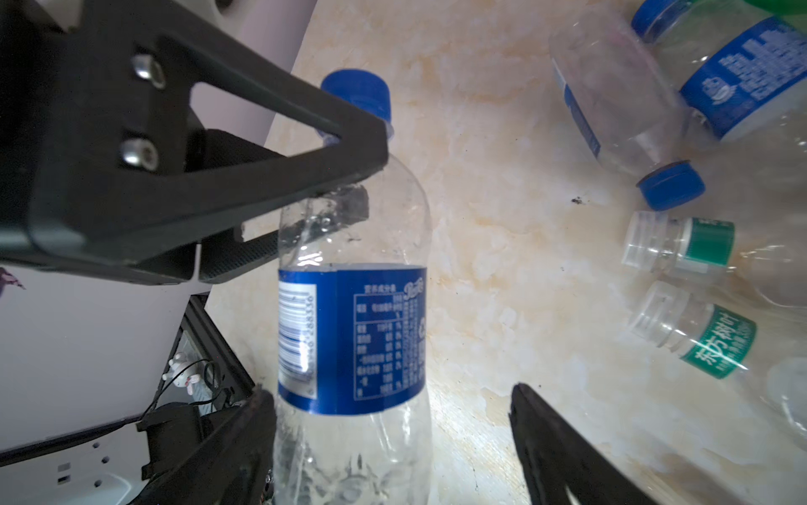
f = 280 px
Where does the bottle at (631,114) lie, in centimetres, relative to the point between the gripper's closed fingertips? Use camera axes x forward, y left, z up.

(11.2, -17.7, 13.6)

